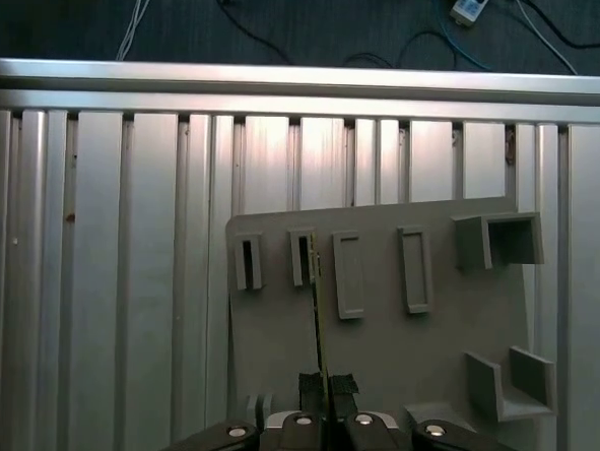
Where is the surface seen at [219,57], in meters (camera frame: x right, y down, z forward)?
(-0.227, -0.476, 1.149)

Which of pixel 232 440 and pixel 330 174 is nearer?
pixel 232 440

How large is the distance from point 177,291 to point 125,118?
0.431 feet

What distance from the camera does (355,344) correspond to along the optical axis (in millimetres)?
276

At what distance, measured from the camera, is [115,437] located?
27.4 centimetres

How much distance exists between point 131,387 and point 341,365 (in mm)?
148

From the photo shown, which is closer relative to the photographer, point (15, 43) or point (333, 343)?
point (333, 343)

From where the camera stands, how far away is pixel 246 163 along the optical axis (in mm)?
290

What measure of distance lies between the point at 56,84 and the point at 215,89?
0.113 metres

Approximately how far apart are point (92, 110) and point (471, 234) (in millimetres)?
276

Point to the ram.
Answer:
(317,313)

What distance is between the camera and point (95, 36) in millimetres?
1149

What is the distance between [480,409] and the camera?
0.895 feet

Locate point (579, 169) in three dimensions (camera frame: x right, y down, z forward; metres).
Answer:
(0.206, -0.042, 0.296)

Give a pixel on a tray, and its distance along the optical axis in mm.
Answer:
(383, 343), 276 mm

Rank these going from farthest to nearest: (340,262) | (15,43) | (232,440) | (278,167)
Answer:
1. (15,43)
2. (278,167)
3. (340,262)
4. (232,440)

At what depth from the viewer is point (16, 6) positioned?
115.8 cm

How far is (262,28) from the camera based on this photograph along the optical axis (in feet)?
3.798

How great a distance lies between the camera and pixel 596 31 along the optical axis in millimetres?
1201
